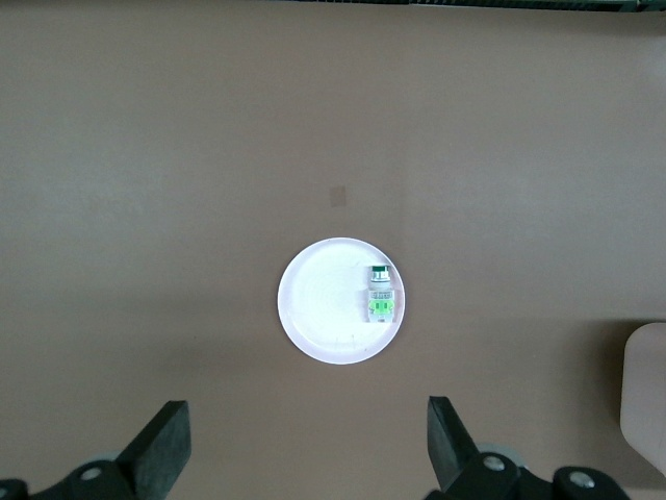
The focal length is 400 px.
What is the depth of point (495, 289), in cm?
60.3
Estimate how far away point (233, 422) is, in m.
0.612
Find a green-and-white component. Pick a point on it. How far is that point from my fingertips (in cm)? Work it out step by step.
Where the fingertips would meet: at (310, 407), depth ≈ 16.4 cm
Green-and-white component: at (380, 292), depth ≈ 57.5 cm
Forward = object depth − fingertip depth = 57.5 − 16.4 = 41.1 cm
Right of the fingertips ≈ 7.3 cm
Down from the fingertips ≈ -0.9 cm
Straight-line distance = √(forward² + right² + down²) = √(41.1² + 7.3² + (-0.9)²) = 41.8 cm
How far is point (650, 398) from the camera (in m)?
0.531
